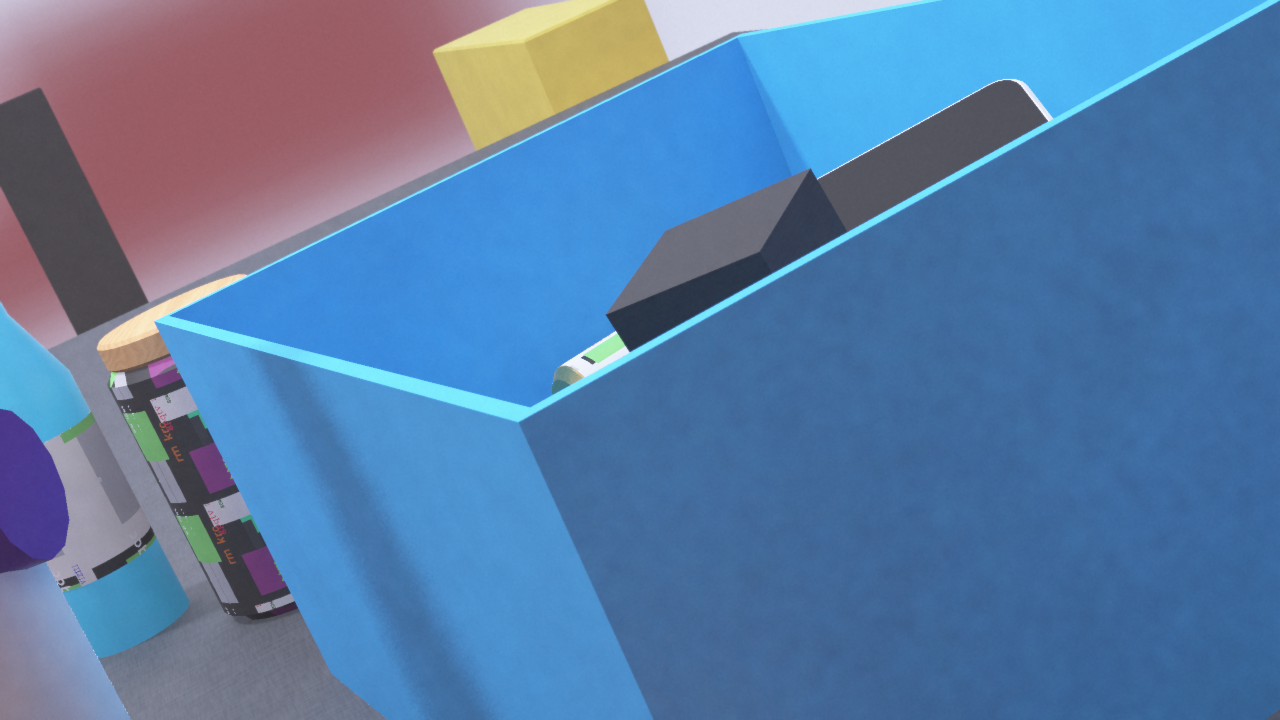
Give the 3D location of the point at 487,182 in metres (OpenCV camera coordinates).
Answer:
(-0.066, -0.077, 0.793)

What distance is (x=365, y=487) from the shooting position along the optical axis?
542 mm

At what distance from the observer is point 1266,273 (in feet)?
1.533

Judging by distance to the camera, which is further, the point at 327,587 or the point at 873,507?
the point at 327,587

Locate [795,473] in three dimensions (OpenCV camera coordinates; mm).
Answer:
(35, 26, 411)

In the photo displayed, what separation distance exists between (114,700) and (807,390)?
353mm

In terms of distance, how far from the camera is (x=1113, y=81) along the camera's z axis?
632 millimetres

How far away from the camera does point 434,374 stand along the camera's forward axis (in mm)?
788

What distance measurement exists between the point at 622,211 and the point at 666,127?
44 mm

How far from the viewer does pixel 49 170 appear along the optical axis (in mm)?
3669

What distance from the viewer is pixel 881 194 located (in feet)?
1.915

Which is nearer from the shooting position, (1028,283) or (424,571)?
(1028,283)

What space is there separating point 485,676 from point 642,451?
15.6cm

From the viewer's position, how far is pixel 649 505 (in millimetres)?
395

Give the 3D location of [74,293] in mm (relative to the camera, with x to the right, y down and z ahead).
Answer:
(-1156, -136, 3716)

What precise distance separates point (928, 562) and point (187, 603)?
2.033ft

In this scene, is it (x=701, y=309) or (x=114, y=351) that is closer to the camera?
(x=701, y=309)

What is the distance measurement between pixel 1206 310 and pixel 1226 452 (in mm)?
37

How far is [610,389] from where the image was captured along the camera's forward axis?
38.9 cm

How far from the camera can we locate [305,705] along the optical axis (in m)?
0.761

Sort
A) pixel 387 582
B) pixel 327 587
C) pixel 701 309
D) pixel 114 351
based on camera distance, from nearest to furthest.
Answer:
pixel 701 309 → pixel 387 582 → pixel 327 587 → pixel 114 351

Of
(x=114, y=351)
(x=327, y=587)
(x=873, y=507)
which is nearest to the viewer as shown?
(x=873, y=507)

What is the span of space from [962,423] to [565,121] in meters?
0.411
